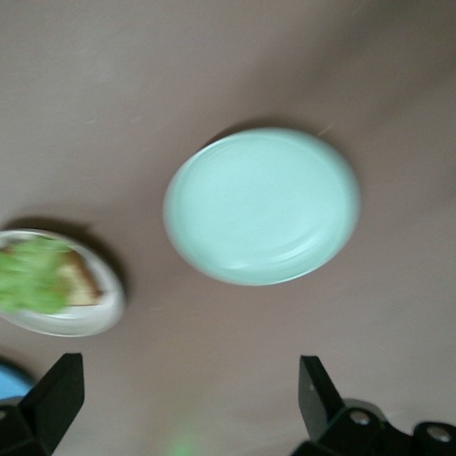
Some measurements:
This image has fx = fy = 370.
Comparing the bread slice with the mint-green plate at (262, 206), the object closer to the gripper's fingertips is the mint-green plate.
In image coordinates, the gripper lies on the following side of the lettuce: right.
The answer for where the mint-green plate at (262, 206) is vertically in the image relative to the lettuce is up.
